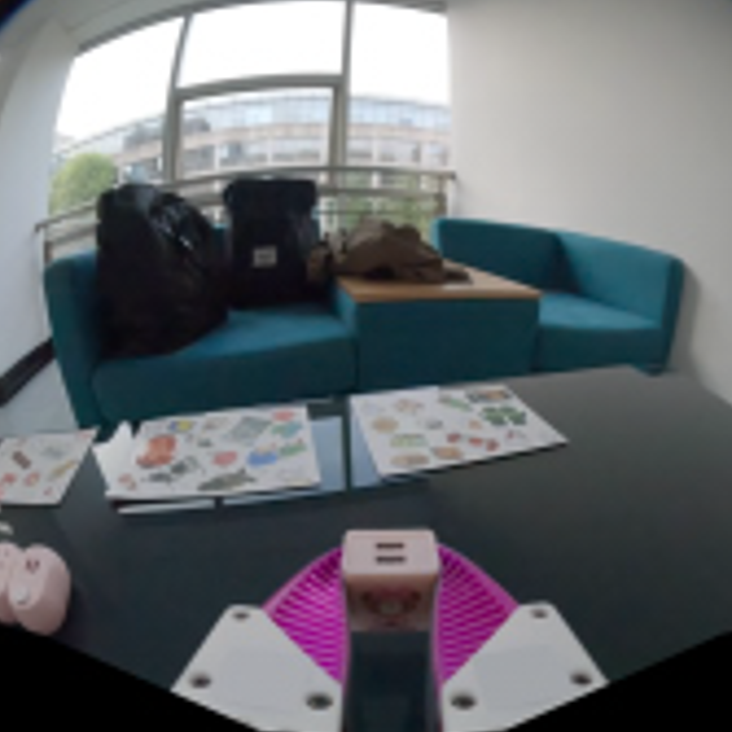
the spot at pixel column 572, row 203 distance from lens	5 ft
camera range to the spot at pixel column 212, row 129	7 ft
range delta the spot at pixel column 685, row 436 minus the spot at pixel column 295, row 685	1 ft
farther target (the spot at pixel column 572, row 269, the spot at pixel column 116, row 260)	the spot at pixel column 572, row 269
